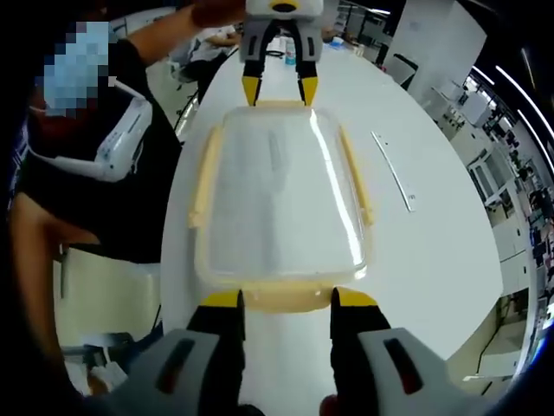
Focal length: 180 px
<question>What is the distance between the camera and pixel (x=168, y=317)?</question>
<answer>0.236 metres.</answer>
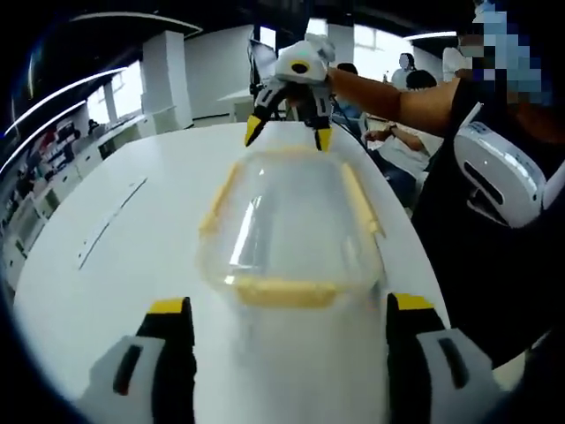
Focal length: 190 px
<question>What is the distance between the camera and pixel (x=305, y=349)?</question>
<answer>0.132 metres.</answer>
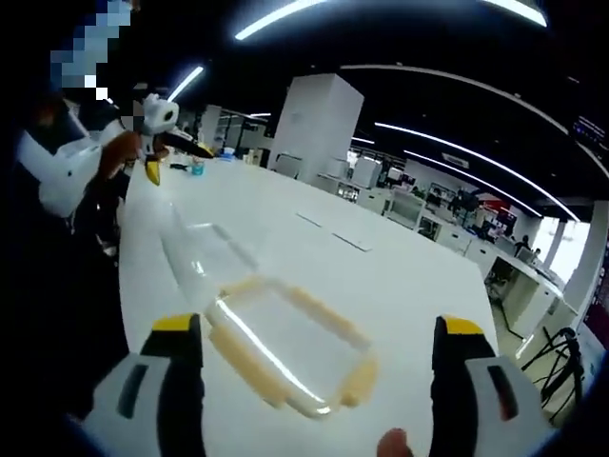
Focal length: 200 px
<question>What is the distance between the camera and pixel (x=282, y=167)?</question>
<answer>2.046 metres.</answer>
